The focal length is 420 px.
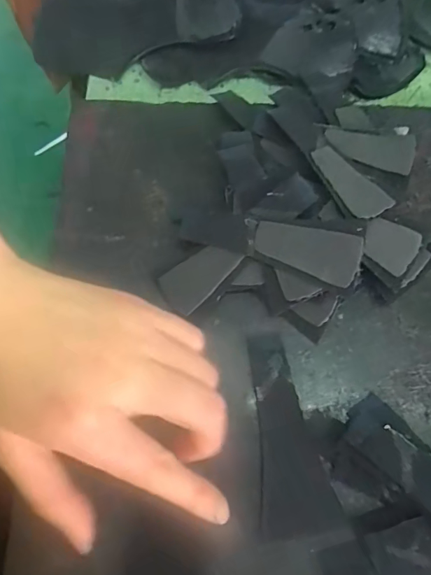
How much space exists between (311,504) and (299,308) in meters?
0.102

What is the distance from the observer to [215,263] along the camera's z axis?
236mm

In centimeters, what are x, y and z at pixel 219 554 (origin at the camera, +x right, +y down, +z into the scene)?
(0.2, 13.2, 20.5)

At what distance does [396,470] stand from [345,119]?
0.699 feet

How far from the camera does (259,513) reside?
0.212 metres

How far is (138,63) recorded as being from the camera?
31.9 centimetres

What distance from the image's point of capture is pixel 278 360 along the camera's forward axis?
0.231 meters

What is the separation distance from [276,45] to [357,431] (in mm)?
271

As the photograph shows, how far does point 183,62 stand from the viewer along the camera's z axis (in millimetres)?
313

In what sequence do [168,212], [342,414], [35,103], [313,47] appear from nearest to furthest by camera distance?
[342,414] → [168,212] → [313,47] → [35,103]

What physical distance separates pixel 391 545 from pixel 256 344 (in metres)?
0.116

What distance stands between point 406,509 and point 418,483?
0.049ft

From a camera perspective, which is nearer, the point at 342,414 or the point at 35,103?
the point at 342,414

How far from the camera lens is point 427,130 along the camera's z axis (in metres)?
0.276

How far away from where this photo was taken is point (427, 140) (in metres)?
0.275

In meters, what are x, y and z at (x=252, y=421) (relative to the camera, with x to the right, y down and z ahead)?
(0.020, 0.072, 0.222)

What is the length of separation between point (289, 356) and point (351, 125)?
0.157m

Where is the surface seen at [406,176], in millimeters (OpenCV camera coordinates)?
(115, -67, 250)

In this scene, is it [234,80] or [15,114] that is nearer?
[234,80]

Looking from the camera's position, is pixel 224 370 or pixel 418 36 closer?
pixel 224 370

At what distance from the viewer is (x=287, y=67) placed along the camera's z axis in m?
0.305

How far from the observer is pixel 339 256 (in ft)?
0.729

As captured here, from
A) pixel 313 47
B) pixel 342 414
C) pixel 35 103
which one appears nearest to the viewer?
pixel 342 414
